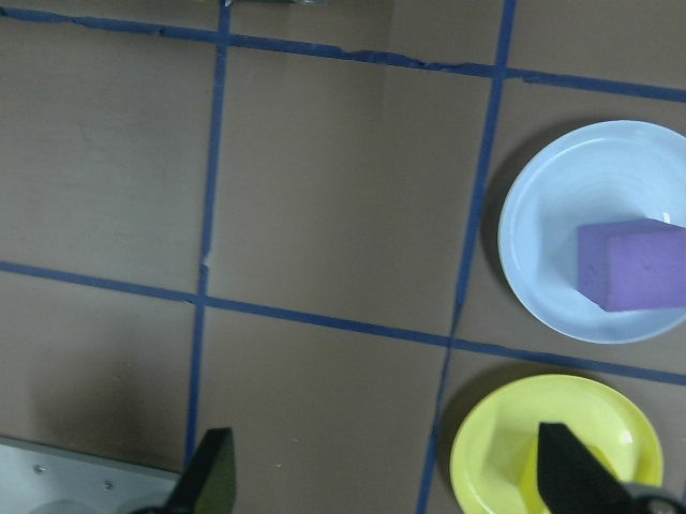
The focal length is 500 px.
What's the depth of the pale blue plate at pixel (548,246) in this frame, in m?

0.434 m

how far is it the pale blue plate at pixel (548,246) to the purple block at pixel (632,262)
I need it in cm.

7.9 cm

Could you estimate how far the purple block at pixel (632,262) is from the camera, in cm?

36.3 cm

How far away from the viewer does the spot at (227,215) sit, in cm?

46.7 cm

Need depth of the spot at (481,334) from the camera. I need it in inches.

18.1 in

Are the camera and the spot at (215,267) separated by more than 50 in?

no

